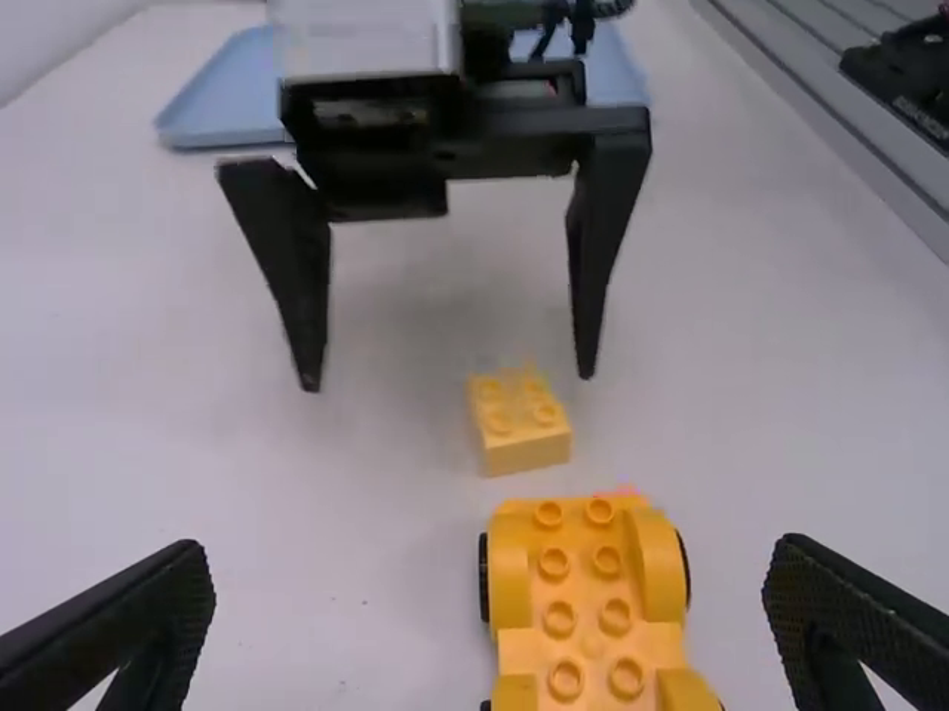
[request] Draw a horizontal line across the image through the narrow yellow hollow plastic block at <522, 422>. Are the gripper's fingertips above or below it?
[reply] below
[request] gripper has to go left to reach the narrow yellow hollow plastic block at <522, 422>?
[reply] no
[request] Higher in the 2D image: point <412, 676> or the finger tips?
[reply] the finger tips
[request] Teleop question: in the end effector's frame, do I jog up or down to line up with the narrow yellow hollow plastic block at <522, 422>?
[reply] down
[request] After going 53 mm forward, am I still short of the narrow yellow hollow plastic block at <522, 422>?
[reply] yes
